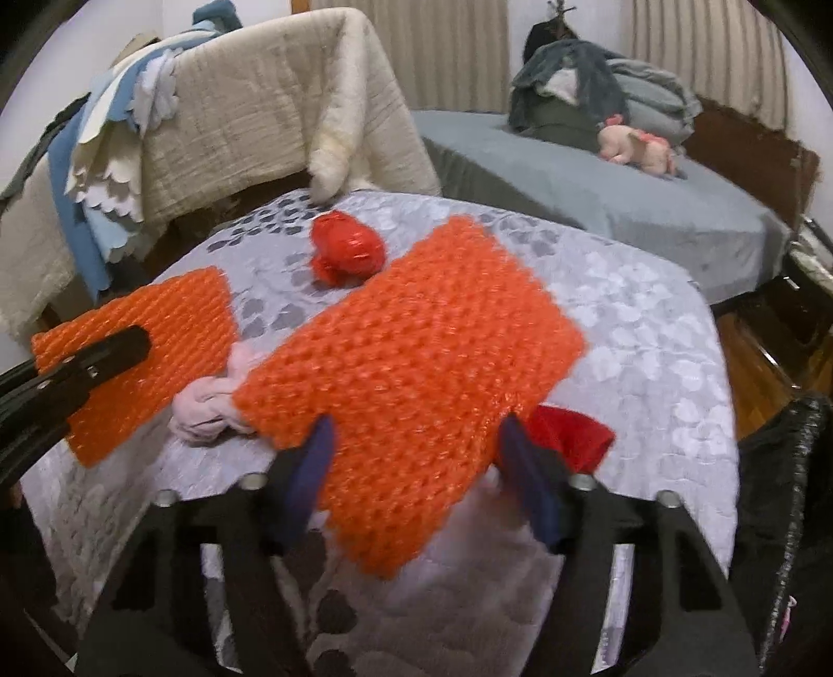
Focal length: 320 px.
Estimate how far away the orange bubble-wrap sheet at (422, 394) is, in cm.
12.9
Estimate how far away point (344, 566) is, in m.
0.106
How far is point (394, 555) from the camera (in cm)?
9.7
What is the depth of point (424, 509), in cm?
10.4
